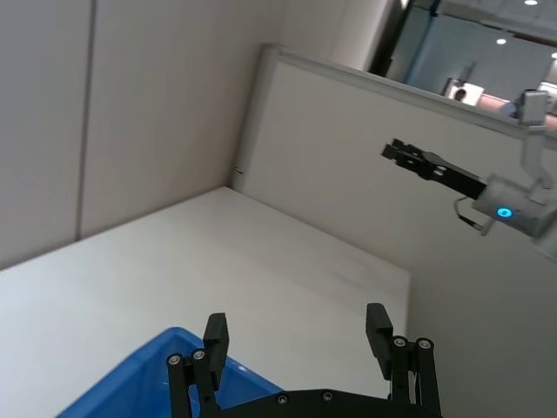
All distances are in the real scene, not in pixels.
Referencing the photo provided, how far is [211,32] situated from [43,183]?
0.376 meters

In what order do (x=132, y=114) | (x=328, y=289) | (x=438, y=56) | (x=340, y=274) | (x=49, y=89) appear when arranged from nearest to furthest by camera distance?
(x=49, y=89) → (x=132, y=114) → (x=328, y=289) → (x=340, y=274) → (x=438, y=56)

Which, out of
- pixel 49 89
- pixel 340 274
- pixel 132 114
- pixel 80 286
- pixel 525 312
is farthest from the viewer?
pixel 525 312

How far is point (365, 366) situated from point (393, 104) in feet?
1.664

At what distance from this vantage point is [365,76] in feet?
2.350

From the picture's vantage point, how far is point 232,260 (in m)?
0.594

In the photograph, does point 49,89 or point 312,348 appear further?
point 312,348

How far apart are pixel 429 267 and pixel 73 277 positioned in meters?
0.681

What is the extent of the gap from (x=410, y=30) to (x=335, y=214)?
6.472 ft

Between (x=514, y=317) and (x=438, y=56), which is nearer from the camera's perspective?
(x=514, y=317)

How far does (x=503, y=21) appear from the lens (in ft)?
6.730

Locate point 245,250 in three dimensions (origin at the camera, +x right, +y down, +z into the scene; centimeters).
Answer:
(-6.4, 8.6, 64.0)

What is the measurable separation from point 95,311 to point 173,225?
9.92 inches

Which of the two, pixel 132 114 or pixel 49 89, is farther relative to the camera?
pixel 132 114

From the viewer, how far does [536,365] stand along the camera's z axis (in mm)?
728

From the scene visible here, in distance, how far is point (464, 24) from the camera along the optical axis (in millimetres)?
2121

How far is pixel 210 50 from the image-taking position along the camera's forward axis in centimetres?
62.6

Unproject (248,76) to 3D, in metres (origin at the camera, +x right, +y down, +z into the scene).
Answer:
(-0.073, -0.293, 0.784)

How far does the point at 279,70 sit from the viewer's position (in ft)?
2.548

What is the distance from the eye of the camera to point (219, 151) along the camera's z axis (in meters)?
0.814

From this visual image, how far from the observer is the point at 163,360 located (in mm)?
318

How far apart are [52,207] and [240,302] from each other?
28.9 centimetres

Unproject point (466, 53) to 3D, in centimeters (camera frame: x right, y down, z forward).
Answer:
(118.1, -95.1, 214.8)
